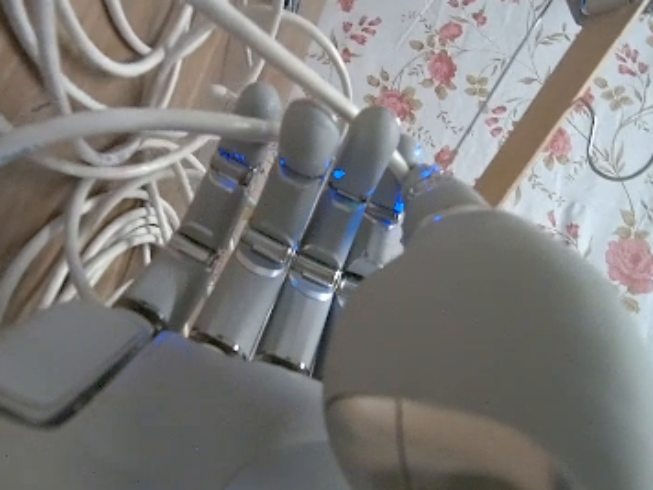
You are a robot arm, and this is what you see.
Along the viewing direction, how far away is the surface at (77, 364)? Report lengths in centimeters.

6.1 centimeters

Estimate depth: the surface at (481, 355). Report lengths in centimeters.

5.1 centimeters

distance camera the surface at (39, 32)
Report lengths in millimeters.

129 millimeters

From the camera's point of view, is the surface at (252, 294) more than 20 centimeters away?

no

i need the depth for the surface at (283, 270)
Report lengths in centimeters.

12.0 centimeters

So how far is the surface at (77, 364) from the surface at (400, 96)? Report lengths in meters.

0.713 meters

